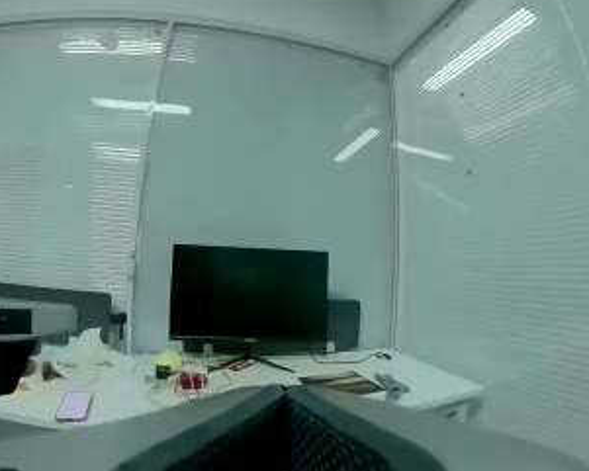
Quick one: depth of the point at (x=53, y=217)? [millimeters] Roughly is fine. Answer in JSON.
Answer: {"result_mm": 1090}
Need to know how much deeper the point at (x=110, y=278) is than the point at (x=65, y=325). [millimeters] Roughly is fine. Answer in JSON.
Answer: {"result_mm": 931}
the point at (x=67, y=176) or the point at (x=302, y=47) nearer to camera
Answer in JSON.
Answer: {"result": "point at (x=67, y=176)"}
Tell me the distance from the viewpoint to the point at (x=106, y=188). [millimeters] Roughly is fine. Answer in JSON.
Answer: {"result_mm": 1166}
